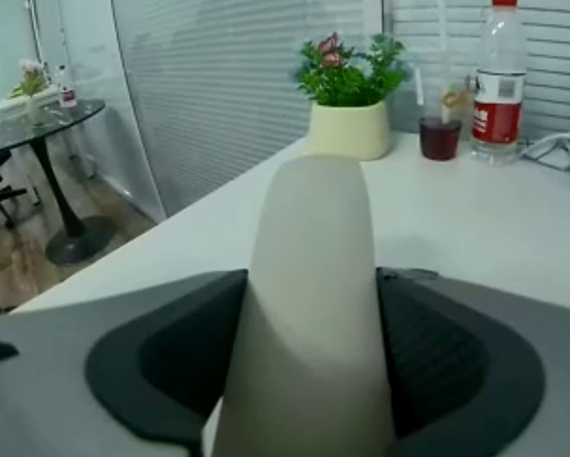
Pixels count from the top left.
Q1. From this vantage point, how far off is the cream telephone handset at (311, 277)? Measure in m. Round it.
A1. The depth is 0.11 m.

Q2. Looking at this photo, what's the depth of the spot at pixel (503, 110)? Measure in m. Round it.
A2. About 0.27 m from the camera.

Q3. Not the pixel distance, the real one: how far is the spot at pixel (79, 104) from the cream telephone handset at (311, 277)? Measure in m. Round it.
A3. I get 1.74 m.

